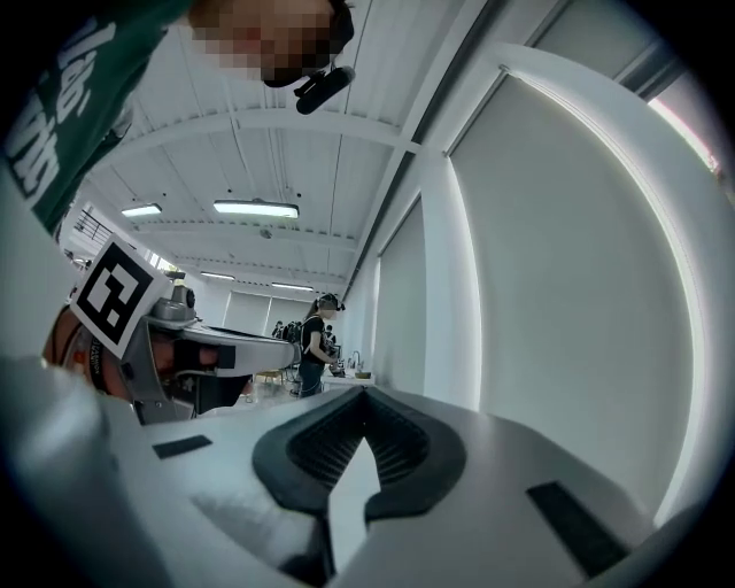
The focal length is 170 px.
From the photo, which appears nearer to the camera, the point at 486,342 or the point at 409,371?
the point at 486,342

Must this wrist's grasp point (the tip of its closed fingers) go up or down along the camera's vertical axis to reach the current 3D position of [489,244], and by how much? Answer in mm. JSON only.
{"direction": "up", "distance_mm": 316}

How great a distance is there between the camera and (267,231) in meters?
2.437

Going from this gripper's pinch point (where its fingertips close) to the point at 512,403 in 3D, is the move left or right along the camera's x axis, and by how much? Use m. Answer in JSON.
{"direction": "right", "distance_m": 0.578}

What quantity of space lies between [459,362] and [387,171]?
179.5 cm

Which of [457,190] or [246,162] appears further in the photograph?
[246,162]

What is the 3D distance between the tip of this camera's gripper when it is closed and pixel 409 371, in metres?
1.456

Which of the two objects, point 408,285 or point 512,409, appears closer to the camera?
point 512,409

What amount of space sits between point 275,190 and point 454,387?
9.322ft

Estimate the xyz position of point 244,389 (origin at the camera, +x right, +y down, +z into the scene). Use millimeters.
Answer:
(-130, 99, 148)

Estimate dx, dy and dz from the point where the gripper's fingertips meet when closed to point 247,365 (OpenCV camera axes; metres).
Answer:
(-0.090, 0.004, 0.013)

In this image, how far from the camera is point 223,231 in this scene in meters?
2.629

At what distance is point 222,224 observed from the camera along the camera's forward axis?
262.9cm

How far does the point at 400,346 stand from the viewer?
5.460ft

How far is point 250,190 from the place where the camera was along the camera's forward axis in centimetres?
196.9

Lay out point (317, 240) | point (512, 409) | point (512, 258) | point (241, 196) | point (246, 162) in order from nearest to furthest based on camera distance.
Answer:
1. point (512, 409)
2. point (512, 258)
3. point (246, 162)
4. point (241, 196)
5. point (317, 240)

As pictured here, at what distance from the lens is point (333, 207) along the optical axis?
2.389 m

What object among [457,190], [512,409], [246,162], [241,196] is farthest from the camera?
[241,196]

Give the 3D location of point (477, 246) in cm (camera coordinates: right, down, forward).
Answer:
(60.4, -27.2, 84.5)

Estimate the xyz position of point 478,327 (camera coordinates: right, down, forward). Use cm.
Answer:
(53.6, 15.5, 75.1)

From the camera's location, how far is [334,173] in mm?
1824

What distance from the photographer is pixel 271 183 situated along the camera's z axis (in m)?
1.906

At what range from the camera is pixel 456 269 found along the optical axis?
81.2cm

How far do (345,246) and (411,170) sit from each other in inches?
72.97

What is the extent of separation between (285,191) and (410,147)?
67.55 inches

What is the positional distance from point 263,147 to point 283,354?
92.49 inches

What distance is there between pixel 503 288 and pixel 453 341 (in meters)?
0.330
